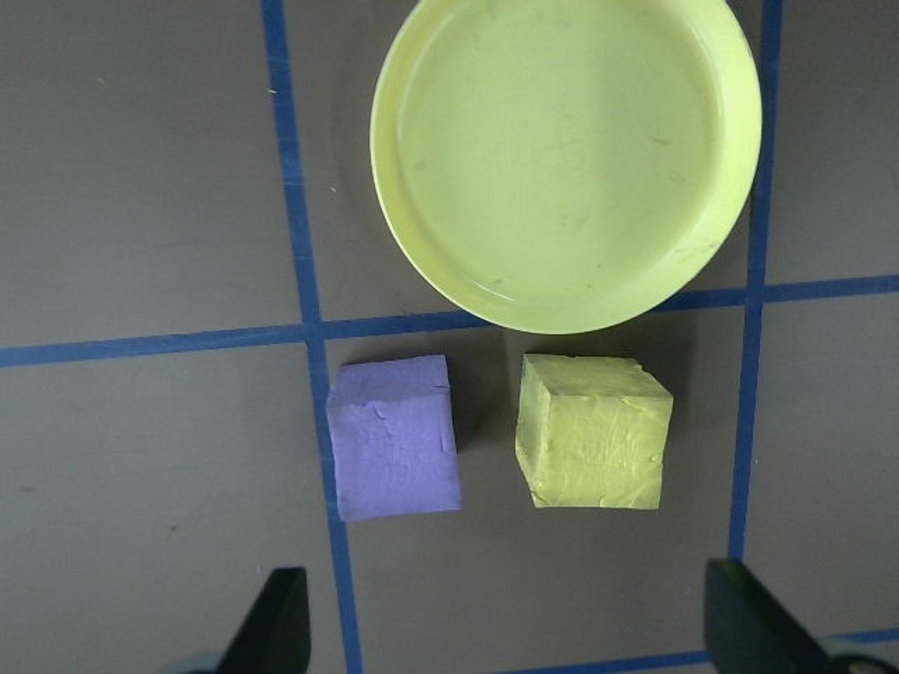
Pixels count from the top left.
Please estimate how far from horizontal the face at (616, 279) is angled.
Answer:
21°
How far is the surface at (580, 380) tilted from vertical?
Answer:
0°
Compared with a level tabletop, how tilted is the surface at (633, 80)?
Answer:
1°
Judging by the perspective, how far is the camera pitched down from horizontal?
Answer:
73°
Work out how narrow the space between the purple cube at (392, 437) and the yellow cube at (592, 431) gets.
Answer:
0.034 metres
